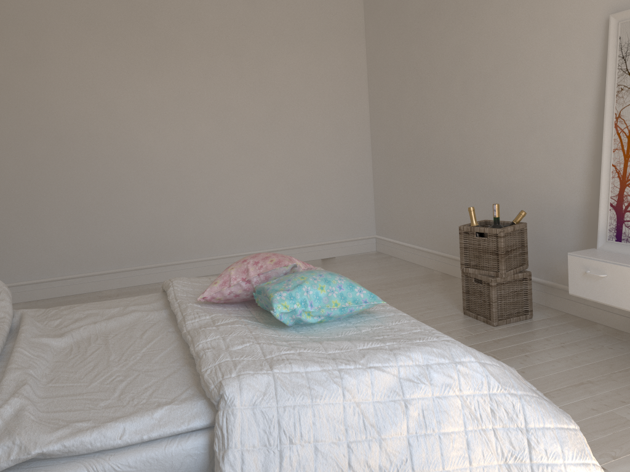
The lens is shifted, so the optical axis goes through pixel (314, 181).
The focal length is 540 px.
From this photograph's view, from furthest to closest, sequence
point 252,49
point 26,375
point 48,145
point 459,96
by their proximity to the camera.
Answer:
point 252,49 > point 48,145 > point 459,96 > point 26,375

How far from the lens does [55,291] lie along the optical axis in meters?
4.19

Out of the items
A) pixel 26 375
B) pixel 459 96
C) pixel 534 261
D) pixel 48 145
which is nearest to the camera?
pixel 26 375

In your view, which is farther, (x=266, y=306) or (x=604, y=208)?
(x=604, y=208)

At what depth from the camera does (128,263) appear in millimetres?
4400

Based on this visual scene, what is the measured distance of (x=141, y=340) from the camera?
168 cm

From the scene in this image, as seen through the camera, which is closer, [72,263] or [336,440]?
[336,440]

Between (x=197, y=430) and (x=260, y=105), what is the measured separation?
148 inches

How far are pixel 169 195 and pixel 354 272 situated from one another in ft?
5.42

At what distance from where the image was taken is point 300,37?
16.0 feet

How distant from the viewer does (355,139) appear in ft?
16.8

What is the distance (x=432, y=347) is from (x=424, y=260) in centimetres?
310

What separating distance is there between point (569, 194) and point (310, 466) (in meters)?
2.44

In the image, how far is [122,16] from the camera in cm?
431

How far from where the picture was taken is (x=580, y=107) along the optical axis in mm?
2938

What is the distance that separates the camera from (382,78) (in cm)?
488

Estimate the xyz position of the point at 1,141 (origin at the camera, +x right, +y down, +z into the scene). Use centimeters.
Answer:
(-233, -30, 403)

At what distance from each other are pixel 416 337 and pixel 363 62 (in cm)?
397

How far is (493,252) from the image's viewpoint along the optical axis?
299 centimetres

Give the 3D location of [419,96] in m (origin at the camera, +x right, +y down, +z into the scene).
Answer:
(0.84, -0.68, 4.36)

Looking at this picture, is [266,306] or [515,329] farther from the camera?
[515,329]

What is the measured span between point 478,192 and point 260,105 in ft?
6.67

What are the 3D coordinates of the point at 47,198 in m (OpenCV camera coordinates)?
(-2.05, 0.13, 4.16)
